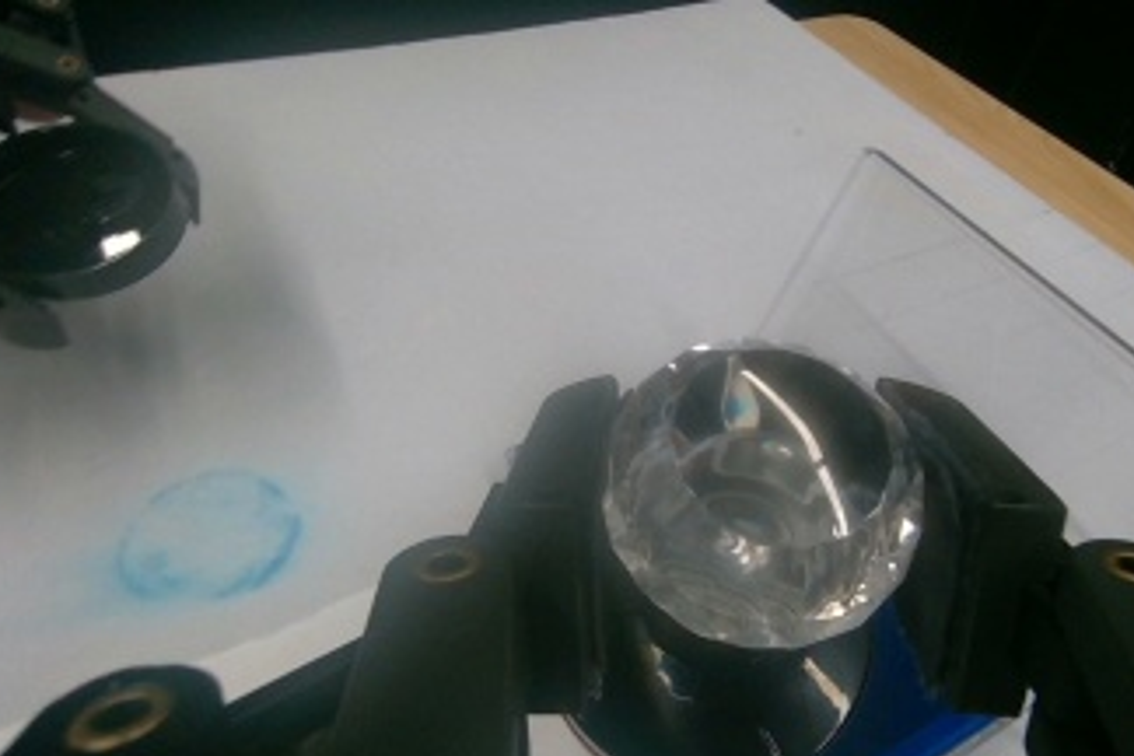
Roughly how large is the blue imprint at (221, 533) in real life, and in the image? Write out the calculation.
Physical size ≈ 4.8 cm
Edge pixels: (127, 533), (299, 533)
Size in the image = 299 - 127 = 172 px
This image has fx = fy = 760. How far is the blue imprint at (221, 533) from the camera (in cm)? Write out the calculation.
Depth = focal length · physical size / size in the image = 760 · 4.8 / 172 = 21.2 cm
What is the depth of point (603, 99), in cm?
41.0
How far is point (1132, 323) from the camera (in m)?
0.328
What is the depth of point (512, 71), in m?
0.419
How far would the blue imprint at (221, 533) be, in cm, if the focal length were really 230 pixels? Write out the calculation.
Depth = focal length · physical size / size in the image = 230 · 4.8 / 172 = 6.4 cm
